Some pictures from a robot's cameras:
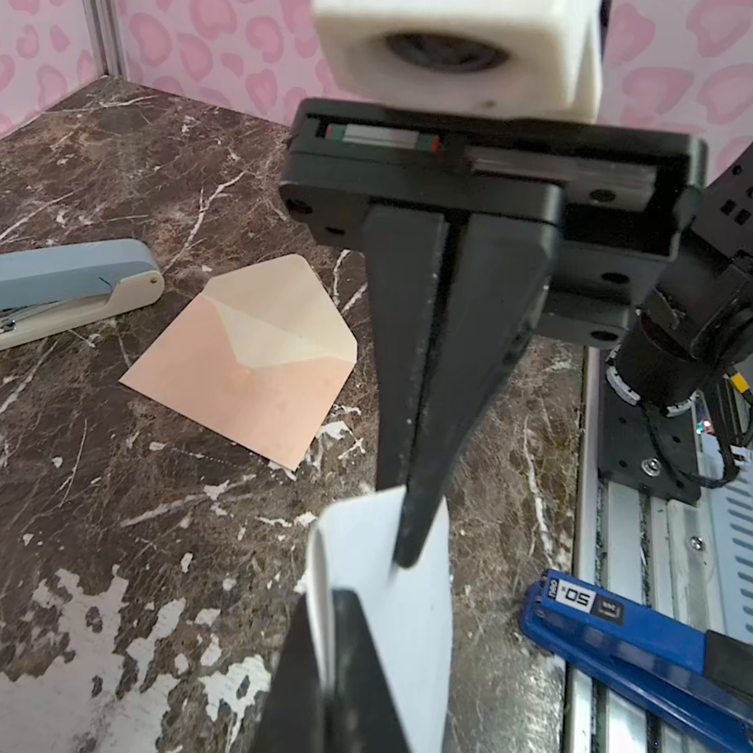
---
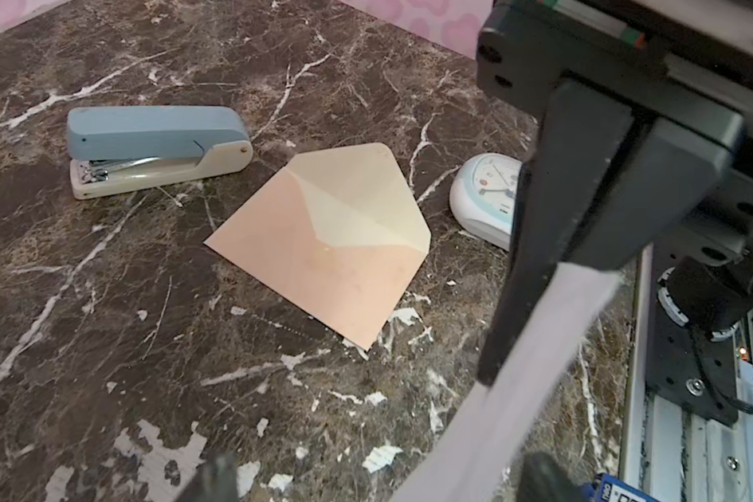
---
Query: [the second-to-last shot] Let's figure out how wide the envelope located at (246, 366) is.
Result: 0.160 m
